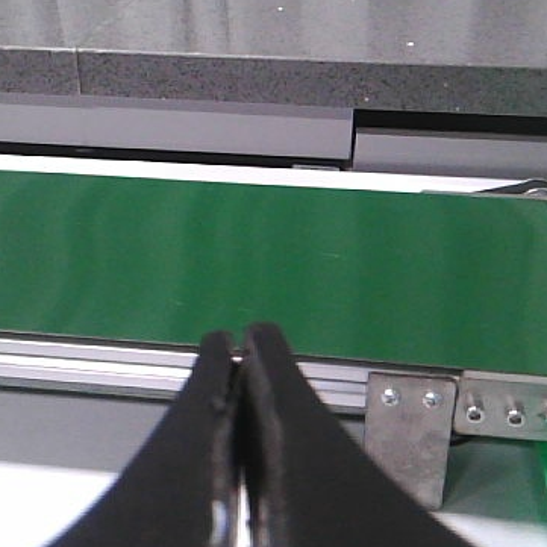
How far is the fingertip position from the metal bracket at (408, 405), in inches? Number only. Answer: 7.9
